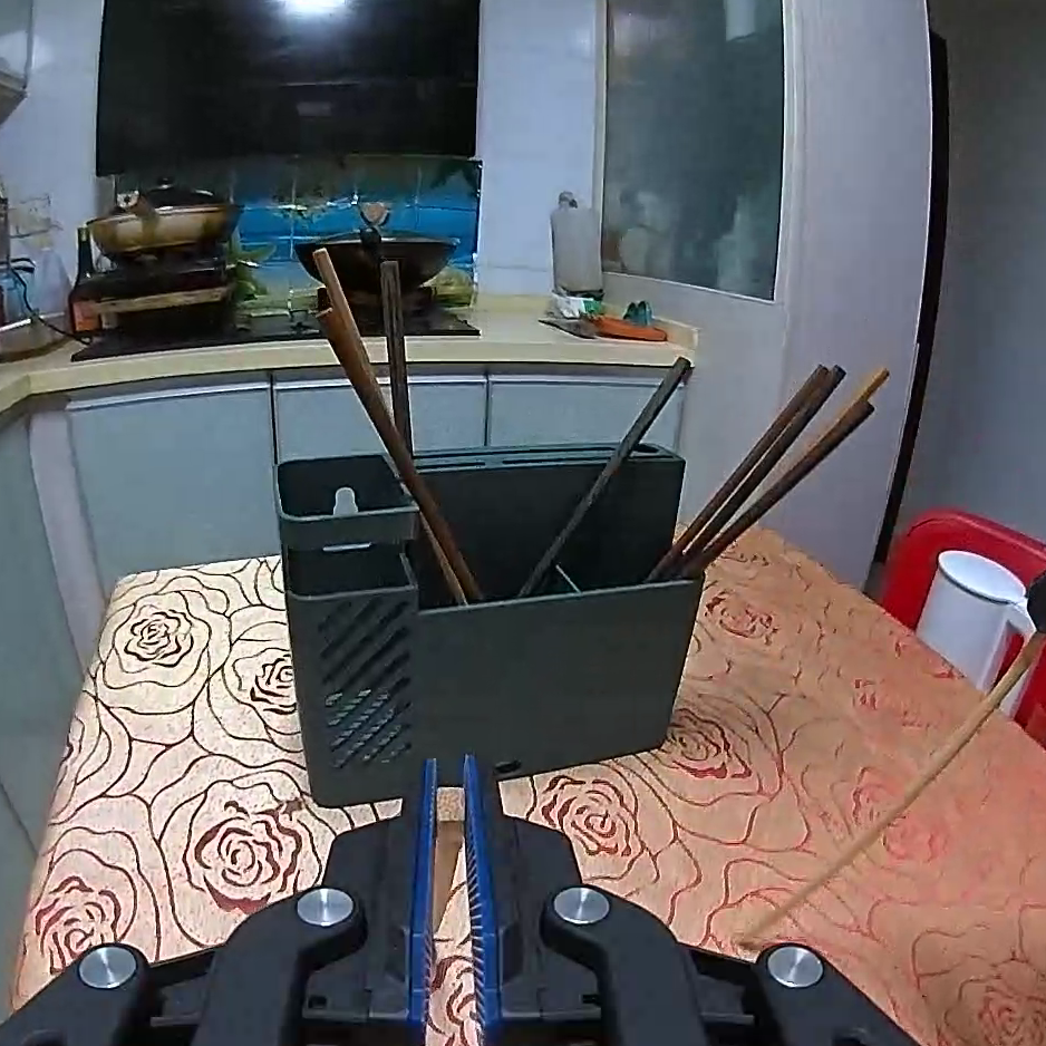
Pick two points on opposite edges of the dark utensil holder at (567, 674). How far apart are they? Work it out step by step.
Physical span ~ 17.1 cm
Edges: (481, 451), (509, 774)
Apparent span = sqrt((509 - 481)**2 + (774 - 451)**2) = 324 px
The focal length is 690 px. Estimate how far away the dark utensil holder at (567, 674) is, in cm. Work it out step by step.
Depth = focal length * physical span / apparent span = 690 * 17.1 / 324 = 36.4 cm
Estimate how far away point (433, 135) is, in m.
1.256
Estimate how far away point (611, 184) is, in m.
1.397
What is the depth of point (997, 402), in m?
1.606
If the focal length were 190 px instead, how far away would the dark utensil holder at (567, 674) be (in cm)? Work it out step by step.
Depth = focal length * physical span / apparent span = 190 * 17.1 / 324 = 10.0 cm
